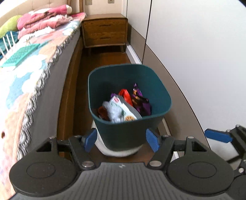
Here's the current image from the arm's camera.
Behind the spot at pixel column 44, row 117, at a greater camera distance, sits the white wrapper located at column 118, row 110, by 92 mm.
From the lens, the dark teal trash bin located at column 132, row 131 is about 295 mm away.
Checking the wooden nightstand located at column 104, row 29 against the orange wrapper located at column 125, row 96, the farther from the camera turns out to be the wooden nightstand.
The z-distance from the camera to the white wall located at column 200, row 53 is 309 mm.
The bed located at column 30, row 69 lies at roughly 328 mm from the camera.
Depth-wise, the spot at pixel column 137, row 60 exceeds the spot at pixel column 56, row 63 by 604 mm.
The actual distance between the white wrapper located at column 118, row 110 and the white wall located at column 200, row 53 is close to 360 mm.
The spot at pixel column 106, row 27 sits 1029 mm from the camera.
